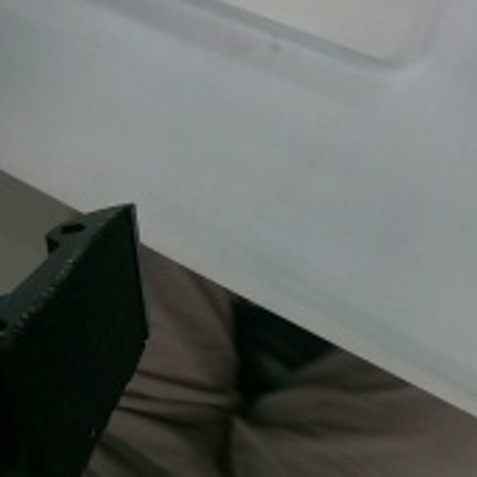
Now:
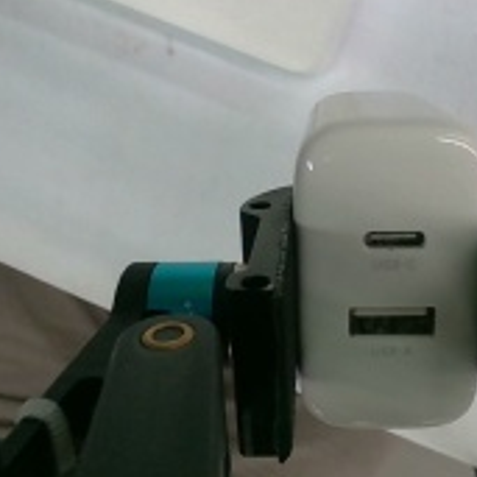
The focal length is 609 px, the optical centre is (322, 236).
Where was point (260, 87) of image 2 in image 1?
[354, 78]
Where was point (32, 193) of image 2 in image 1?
[157, 177]
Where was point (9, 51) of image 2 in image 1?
[144, 54]
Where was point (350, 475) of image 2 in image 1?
[447, 474]
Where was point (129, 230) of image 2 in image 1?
[236, 210]
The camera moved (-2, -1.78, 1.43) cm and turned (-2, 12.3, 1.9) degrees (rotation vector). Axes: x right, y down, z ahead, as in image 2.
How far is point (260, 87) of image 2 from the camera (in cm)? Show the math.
Same point in image 1: (354, 78)
Lens distortion: small
Without the rotation = (354, 78) rotated by (2, -12.3, -1.9) degrees = (216, 54)
Disparity in x = 216 - 260 = -44 px
Pixels from centre = 216 - 322 = -106 px
Depth = (focal length · move right - pixels from centre · move ahead) / disparity = (609 · (-2) - (-106) · 1.43) / (-44) = (-1218 - (-151.58)) / (-44) = -1066.42 / (-44) = 24.2 cm
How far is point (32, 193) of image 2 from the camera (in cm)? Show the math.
Same point in image 1: (157, 177)
Lens distortion: small
Without the rotation = (157, 177) rotated by (2, -12.3, -1.9) degrees = (2, 158)
Disparity in y = 158 - 193 = -35 px
Pixels from centre = 158 - 236 = -78 px
Depth = (focal length · move down - pixels from centre · move ahead) / disparity = (609 · (-1.78) - (-78) · 1.43) / (-35) = (-1084.02 - (-111.54)) / (-35) = -972.48 / (-35) = 27.8 cm
